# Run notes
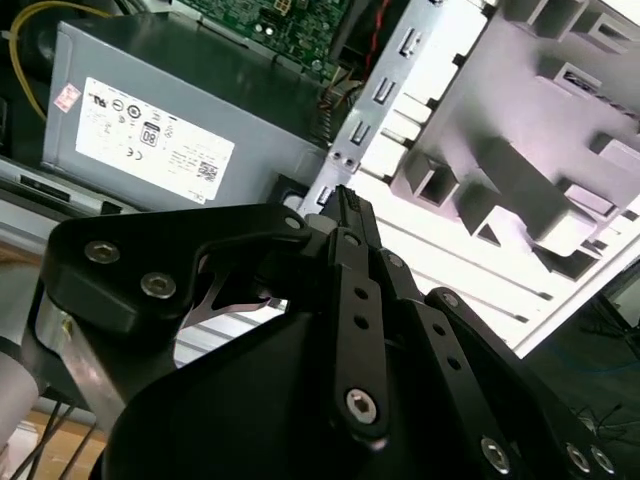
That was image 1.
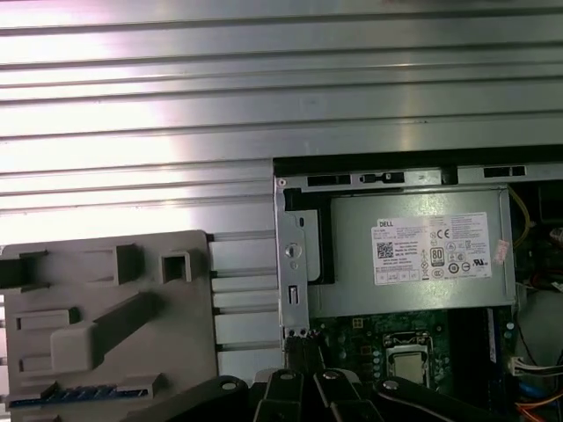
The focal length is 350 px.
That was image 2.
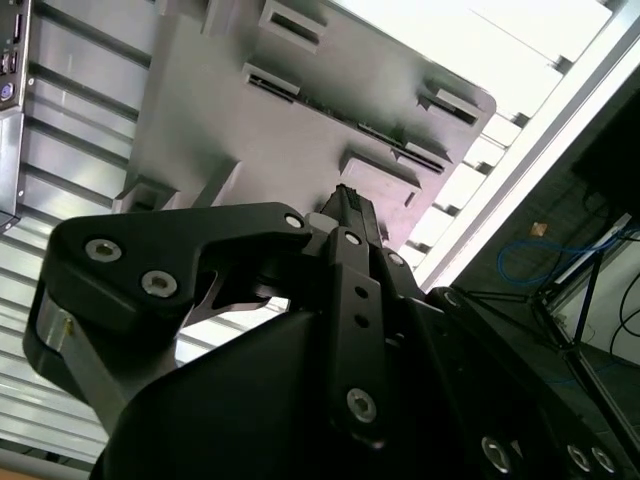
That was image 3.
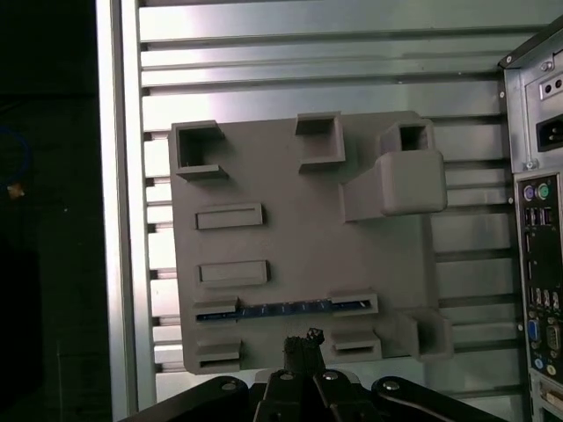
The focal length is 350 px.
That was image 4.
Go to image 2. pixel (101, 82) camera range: 38.1 cm
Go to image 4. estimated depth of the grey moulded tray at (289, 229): 29.3 cm
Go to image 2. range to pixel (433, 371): 36.2 cm
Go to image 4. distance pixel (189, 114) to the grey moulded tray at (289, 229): 13.2 cm
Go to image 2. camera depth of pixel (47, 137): 37.8 cm
